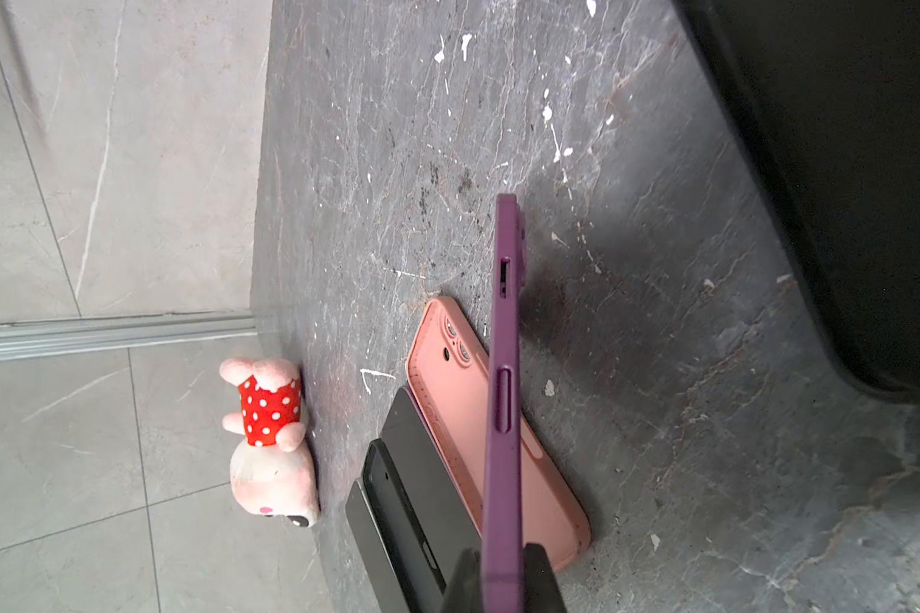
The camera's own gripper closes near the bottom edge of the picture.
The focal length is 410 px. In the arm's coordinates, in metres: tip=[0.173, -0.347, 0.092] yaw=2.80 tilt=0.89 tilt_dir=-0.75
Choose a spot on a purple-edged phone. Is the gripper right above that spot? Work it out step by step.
Purple-edged phone: at (502, 570)
Where the gripper would land: (675, 466)
Error right in the image ≈ 0.014 m (measured parallel to the ground, though from here the point appears left of the landing spot)
Error up in the image ≈ 0.015 m (measured parallel to the ground, though from here the point appears below the landing spot)
Image right, in the arm's axes = (cos(yaw), sin(yaw)) = (cos(2.80), sin(2.80)) = (-0.942, 0.335)
Image up, in the arm's axes = (-sin(yaw), cos(yaw)) = (-0.335, -0.942)
Move = error right × image right + error up × image up = 0.014 × (-0.942, 0.335) + 0.015 × (-0.335, -0.942) = (-0.018, -0.009) m
Target = tip + move = (0.173, -0.347) + (-0.018, -0.009) = (0.155, -0.356) m
Distance to move = √((-0.018)² + (-0.009)²) = 0.02012 m
Lined up (within 0.02 m)? 0.02012 ≥ 0.02, so no
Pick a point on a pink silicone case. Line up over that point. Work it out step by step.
Pink silicone case: at (450, 385)
Where the gripper would land: (675, 466)
Error right in the image ≈ -0.145 m
Error up in the image ≈ 0.002 m
Image right, in the arm's axes = (cos(yaw), sin(yaw)) = (cos(2.80), sin(2.80)) = (-0.942, 0.335)
Image up, in the arm's axes = (-sin(yaw), cos(yaw)) = (-0.335, -0.942)
Move = error right × image right + error up × image up = -0.145 × (-0.942, 0.335) + 0.002 × (-0.335, -0.942) = (0.136, -0.050) m
Target = tip + move = (0.173, -0.347) + (0.136, -0.050) = (0.309, -0.397) m
Distance to move = √(0.136² + (-0.050)²) = 0.145 m
Lined up before the move (within 0.02 m)? 0.145 ≥ 0.02, so no
